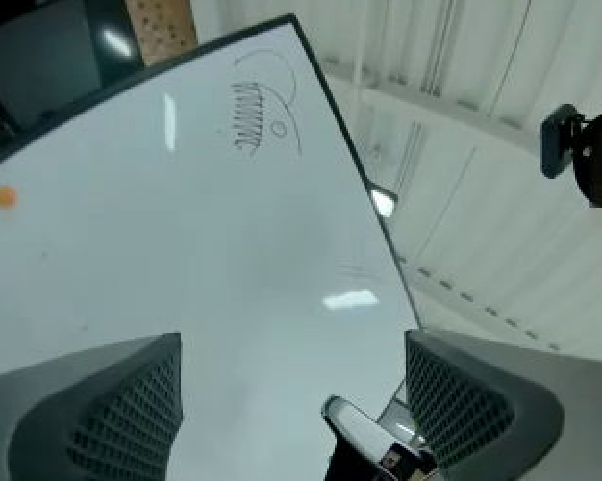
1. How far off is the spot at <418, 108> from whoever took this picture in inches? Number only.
58.1
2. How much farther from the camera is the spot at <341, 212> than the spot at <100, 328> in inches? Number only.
11.9
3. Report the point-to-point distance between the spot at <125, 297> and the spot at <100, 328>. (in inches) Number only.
2.4
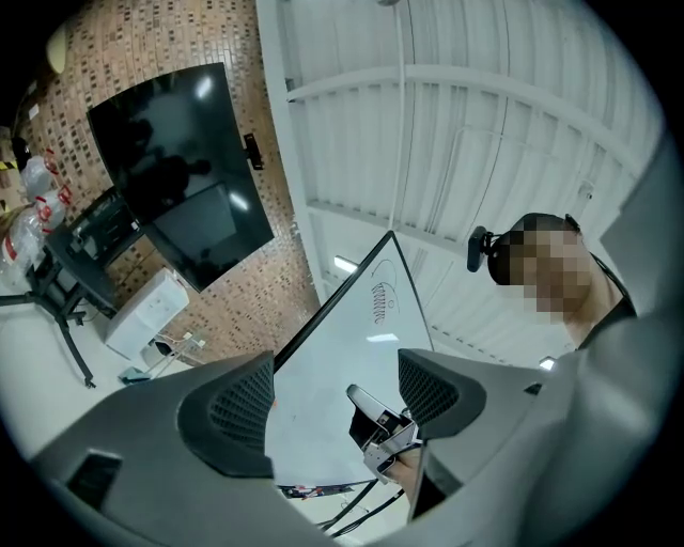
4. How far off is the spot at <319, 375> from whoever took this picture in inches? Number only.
13.6
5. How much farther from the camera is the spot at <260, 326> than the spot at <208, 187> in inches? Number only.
71.0
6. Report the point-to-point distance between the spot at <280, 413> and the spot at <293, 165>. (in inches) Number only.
90.2
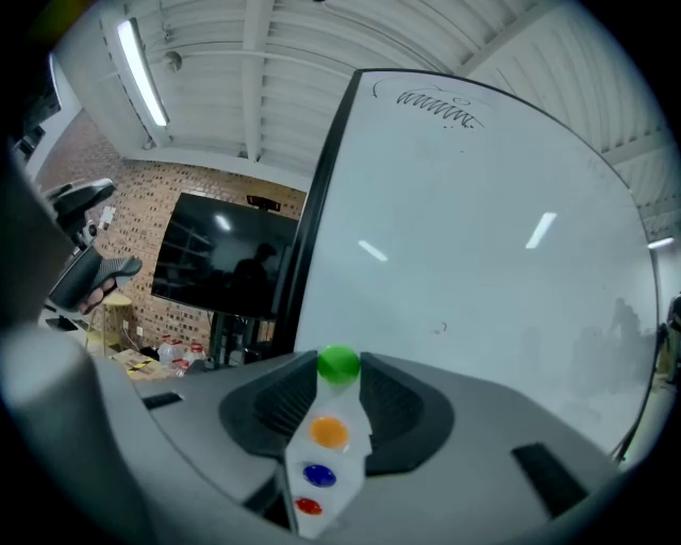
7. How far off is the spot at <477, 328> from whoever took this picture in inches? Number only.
3.5
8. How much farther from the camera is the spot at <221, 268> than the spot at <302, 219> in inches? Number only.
26.9
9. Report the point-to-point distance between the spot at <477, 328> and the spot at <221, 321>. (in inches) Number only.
51.6
